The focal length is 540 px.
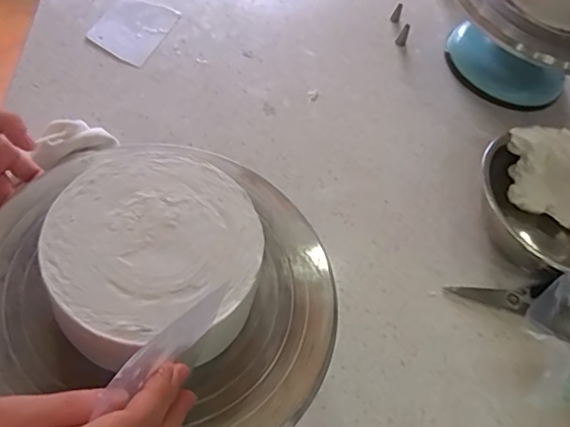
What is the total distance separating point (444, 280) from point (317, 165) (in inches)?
8.39

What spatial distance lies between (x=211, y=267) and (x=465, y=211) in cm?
44.9

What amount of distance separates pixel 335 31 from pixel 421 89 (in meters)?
0.161

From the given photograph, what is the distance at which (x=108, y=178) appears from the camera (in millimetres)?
393

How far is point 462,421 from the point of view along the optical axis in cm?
55.3

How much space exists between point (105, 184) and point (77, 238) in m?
0.047

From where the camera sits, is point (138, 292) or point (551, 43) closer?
point (138, 292)

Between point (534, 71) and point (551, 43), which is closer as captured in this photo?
point (551, 43)

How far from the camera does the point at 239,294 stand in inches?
14.48

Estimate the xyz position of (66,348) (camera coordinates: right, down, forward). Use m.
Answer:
(-0.160, 0.099, 0.392)

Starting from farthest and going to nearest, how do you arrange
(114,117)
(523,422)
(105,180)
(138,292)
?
1. (114,117)
2. (523,422)
3. (105,180)
4. (138,292)

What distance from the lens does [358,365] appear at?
569 mm

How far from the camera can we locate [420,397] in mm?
561

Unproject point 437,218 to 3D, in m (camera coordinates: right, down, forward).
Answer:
(0.197, 0.006, 0.700)

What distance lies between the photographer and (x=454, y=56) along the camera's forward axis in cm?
86.1

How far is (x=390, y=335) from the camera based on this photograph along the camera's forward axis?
59.7 cm

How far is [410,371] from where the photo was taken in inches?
22.70

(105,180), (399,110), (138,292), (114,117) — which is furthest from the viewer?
(399,110)

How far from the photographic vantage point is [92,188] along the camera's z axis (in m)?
0.387

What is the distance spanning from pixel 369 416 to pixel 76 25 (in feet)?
2.068

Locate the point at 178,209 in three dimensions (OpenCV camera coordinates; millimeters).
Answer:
(-77, -3, 391)

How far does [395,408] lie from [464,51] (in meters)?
0.576

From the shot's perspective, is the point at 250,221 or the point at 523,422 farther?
the point at 523,422
